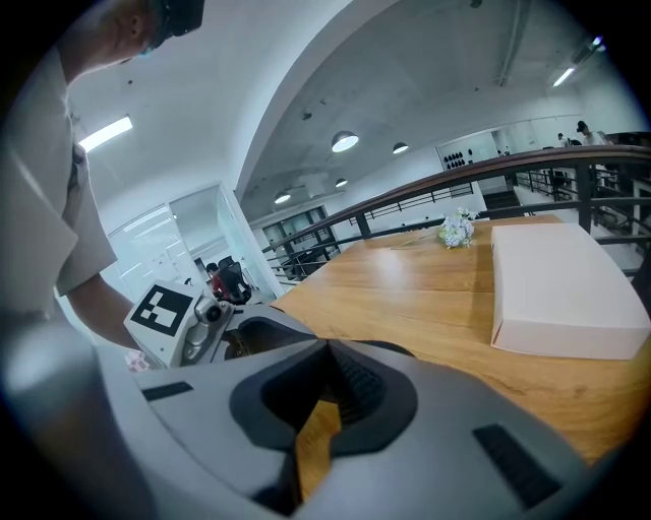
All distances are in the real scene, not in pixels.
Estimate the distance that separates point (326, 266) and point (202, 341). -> Around 25.7 in
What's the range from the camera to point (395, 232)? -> Around 34.2 in
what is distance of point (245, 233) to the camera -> Around 89.7 in
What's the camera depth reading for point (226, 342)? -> Around 5.3 in
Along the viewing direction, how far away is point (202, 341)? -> Around 4.6 in
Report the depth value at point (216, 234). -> Around 127.5 in
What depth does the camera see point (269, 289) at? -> Around 99.7 in
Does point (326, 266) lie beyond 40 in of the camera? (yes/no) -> No
